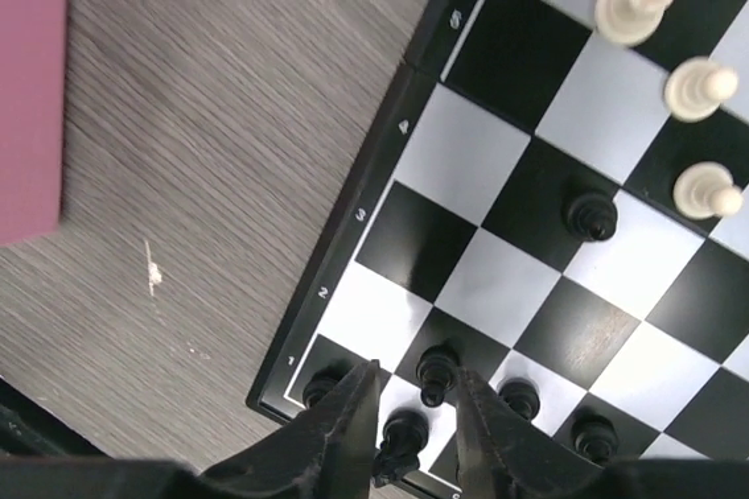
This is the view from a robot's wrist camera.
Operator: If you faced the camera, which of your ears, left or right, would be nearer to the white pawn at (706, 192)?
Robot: left
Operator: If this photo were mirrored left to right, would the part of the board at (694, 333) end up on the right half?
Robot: no
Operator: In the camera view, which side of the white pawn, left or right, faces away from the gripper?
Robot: right
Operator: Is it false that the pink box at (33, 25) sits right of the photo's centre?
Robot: yes
